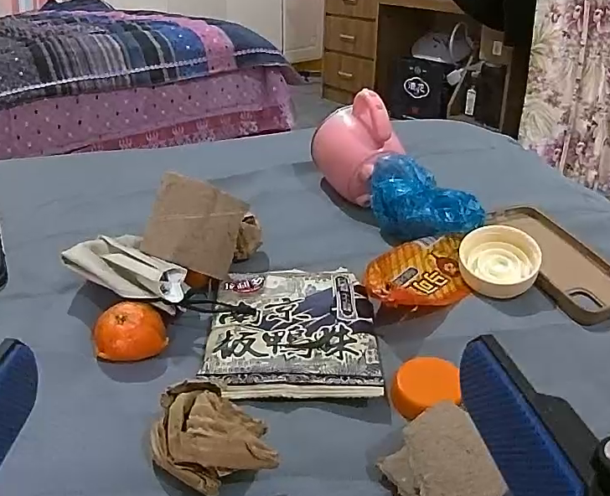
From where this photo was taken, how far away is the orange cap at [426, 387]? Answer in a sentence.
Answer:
The camera is 261 mm from the orange cap at [426, 387].
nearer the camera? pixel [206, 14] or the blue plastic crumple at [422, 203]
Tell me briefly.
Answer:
the blue plastic crumple at [422, 203]
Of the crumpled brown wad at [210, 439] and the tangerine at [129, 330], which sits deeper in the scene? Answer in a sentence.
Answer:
The tangerine sits farther back.
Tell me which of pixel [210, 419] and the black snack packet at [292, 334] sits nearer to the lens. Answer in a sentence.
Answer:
I'd say pixel [210, 419].
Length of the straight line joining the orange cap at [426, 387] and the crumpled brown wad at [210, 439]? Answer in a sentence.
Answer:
The distance is about 118 mm.
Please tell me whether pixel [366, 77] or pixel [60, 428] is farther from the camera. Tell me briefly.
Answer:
Farther: pixel [366, 77]
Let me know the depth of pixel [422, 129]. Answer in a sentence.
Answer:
It's roughly 639 mm from the lens.
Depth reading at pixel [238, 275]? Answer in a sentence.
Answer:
Pixel [238, 275] sits about 350 mm away.
